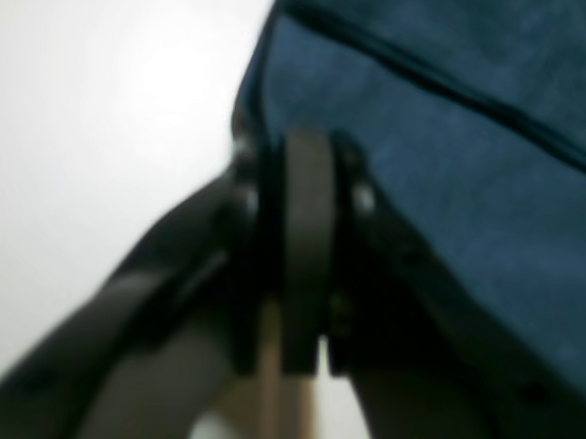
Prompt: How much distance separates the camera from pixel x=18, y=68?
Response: Roughly 11.4 centimeters from the viewpoint.

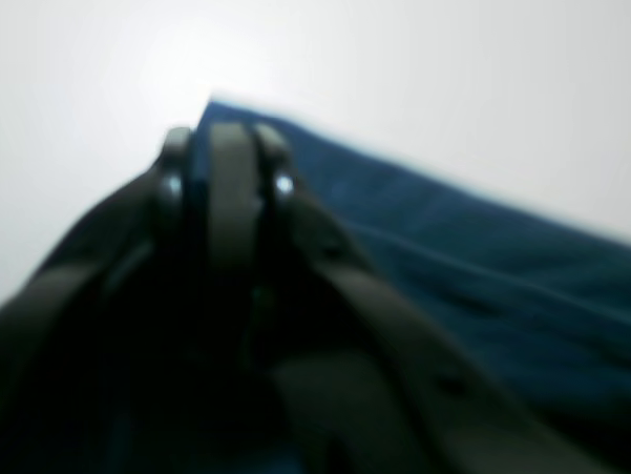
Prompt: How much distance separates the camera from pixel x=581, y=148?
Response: Roughly 24.1 centimeters from the viewpoint.

